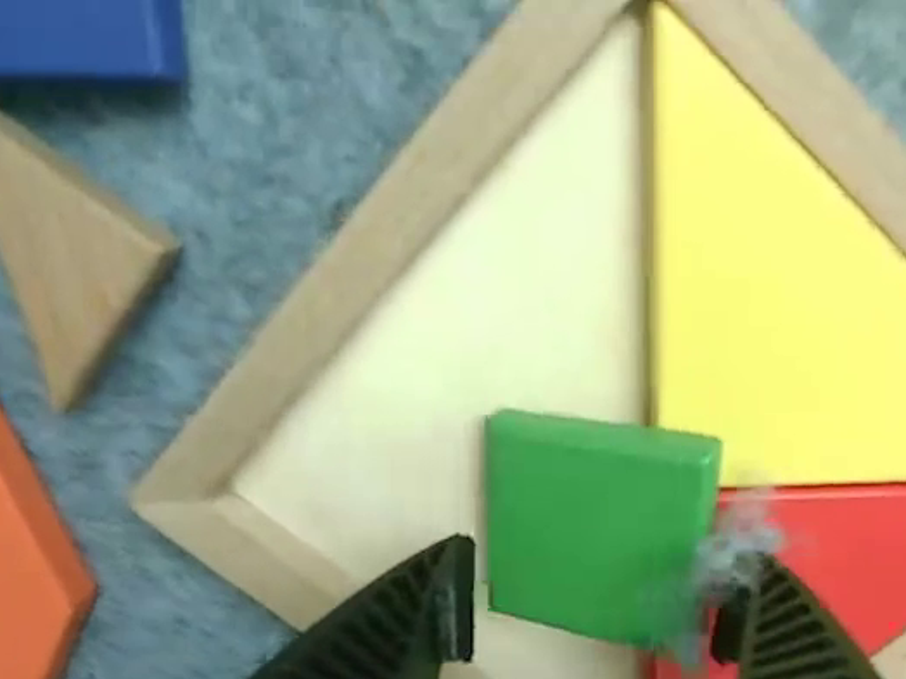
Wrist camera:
Hey, how wide's the flat green wooden square?
Options: 5.3 cm | 3.6 cm
=> 3.6 cm
How much distance separates the camera from the square wooden tray?
Options: 11.4 cm | 28.6 cm | 18.1 cm
=> 11.4 cm
From the square wooden tray at (357, 285), how far is the flat green wooden square at (600, 520)?
Options: 7.1 cm | 10.0 cm | 3.6 cm | 5.1 cm
=> 5.1 cm
